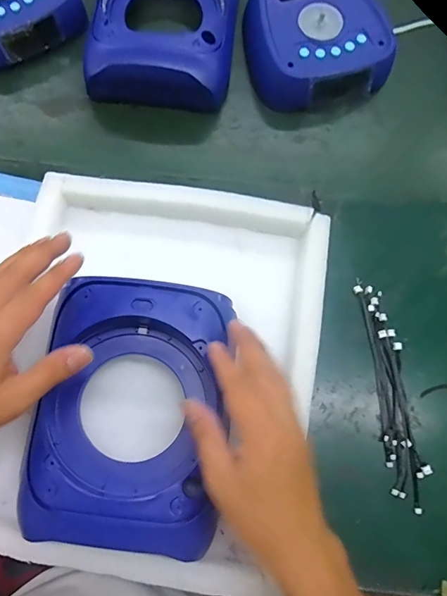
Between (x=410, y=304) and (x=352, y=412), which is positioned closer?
(x=352, y=412)

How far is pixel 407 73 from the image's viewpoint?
1.878ft

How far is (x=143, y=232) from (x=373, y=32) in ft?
1.22

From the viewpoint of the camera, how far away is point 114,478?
0.30 meters

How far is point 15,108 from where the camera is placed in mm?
484

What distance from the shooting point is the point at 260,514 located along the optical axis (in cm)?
24.7

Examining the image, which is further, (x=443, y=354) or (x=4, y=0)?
(x=4, y=0)

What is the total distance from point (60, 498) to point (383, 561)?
0.963ft

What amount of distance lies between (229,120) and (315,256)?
8.93 inches

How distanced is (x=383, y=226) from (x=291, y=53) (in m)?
0.23

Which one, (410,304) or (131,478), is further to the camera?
(410,304)

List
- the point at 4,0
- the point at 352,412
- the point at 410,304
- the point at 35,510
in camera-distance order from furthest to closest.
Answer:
the point at 4,0 → the point at 410,304 → the point at 352,412 → the point at 35,510

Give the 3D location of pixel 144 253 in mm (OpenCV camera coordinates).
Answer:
(-86, -46, 420)

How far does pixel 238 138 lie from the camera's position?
1.667 ft

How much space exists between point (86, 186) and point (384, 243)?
32.6 cm

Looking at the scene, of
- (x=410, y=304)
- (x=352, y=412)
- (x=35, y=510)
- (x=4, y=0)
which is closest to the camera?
(x=35, y=510)

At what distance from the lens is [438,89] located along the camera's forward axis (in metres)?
0.56

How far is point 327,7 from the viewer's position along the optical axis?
53.7 centimetres

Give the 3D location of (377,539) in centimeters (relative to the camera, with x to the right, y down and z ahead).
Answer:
(14.1, 22.4, 35.3)

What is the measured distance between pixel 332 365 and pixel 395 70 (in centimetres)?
41.1

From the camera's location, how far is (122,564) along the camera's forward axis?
0.28m

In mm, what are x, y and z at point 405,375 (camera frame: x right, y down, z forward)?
(182, 82, 413)

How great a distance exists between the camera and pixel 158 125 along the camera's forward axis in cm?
50.6
